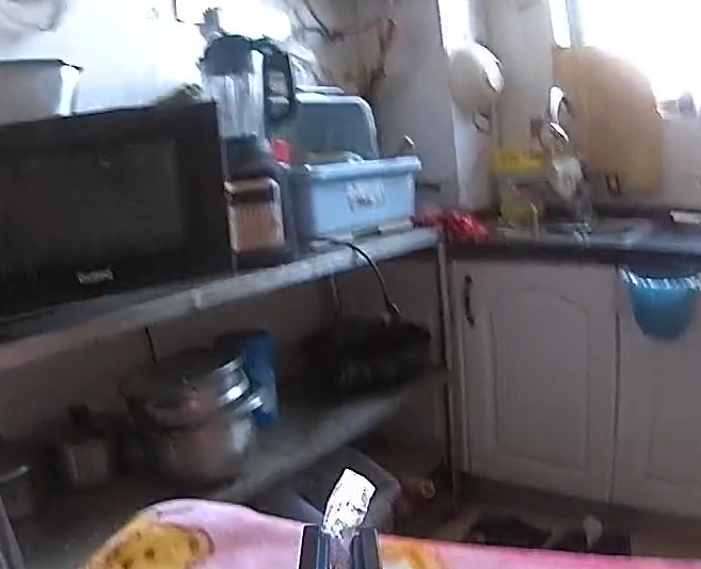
Which has more distance from the camera: the spot at (445,518) or the spot at (155,395)? Answer: the spot at (445,518)
What's the depth of the spot at (650,385) in this frame? Answer: 1.36 meters
Where along the depth axis is the spot at (27,214), counting from the camera? Answer: 0.78 meters
Depth-wise, how much farther is the spot at (494,534) than the spot at (116,309)? Answer: 0.63 meters
Between the spot at (27,214) and the spot at (650,385), what's the distance? Answer: 1.28 meters
Judge whether the spot at (590,545) lies more than 3 meters away from the camera. Answer: no
If you measured straight from the spot at (155,395) to the spot at (494,534) with a ruler, what would you get? Answer: 0.95 meters
